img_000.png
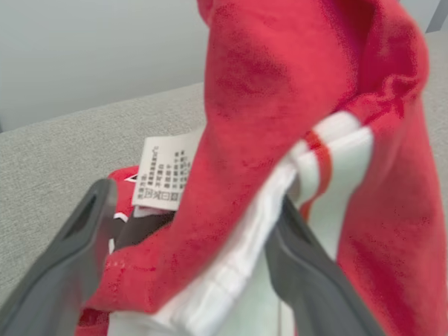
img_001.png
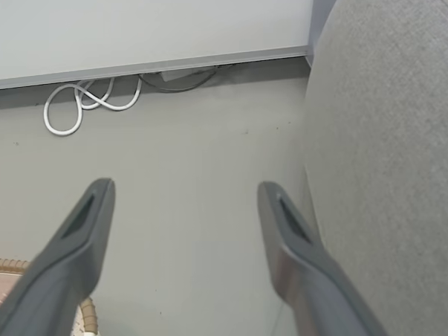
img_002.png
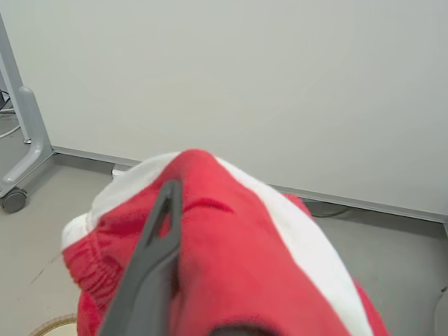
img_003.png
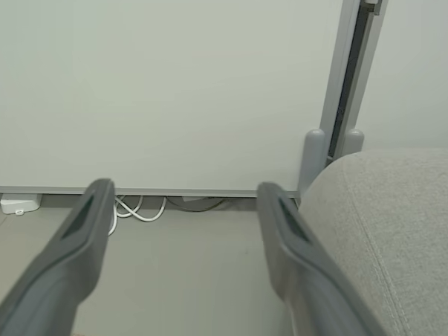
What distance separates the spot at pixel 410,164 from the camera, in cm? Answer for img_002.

68.9 centimetres

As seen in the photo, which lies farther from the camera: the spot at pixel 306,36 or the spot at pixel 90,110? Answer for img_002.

the spot at pixel 90,110

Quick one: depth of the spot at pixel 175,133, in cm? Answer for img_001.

64.6 centimetres

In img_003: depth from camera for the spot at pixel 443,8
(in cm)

65.8 centimetres

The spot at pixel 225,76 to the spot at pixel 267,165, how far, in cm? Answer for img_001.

25.8 centimetres

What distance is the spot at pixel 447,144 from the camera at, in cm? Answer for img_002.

64.9 centimetres

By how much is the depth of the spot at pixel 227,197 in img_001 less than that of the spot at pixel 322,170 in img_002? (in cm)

20.0 centimetres

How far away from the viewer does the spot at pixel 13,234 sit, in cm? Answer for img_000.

20.3 centimetres

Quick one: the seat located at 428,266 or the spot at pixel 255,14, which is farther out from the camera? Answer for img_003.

the spot at pixel 255,14

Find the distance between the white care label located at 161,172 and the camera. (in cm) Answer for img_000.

12.1 centimetres

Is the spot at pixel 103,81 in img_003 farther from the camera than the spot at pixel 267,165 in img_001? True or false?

true

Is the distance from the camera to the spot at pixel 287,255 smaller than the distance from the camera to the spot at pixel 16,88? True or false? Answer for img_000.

true

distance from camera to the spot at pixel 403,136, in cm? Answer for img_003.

80.1 centimetres

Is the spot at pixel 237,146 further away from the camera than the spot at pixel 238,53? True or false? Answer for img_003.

true

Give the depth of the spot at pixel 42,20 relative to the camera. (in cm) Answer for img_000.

49.9 centimetres

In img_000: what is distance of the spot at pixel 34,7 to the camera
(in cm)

48.2 centimetres

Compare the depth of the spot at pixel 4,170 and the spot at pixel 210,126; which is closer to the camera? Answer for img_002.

the spot at pixel 210,126

